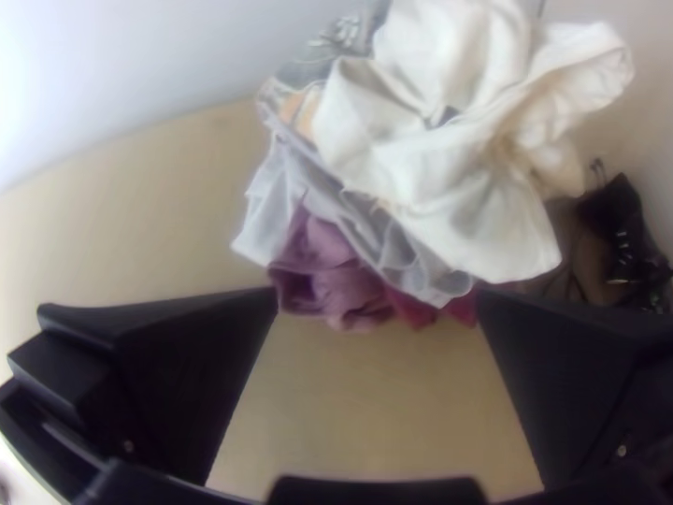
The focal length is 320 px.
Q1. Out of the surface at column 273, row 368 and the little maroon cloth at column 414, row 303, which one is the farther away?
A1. the surface at column 273, row 368

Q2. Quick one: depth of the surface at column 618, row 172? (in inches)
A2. 42.6 in

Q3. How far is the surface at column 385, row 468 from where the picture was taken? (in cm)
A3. 22.6 cm

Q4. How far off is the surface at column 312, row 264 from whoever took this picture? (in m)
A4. 0.244 m

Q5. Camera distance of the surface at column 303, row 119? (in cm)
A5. 21.9 cm

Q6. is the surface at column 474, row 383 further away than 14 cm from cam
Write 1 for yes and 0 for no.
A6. 1

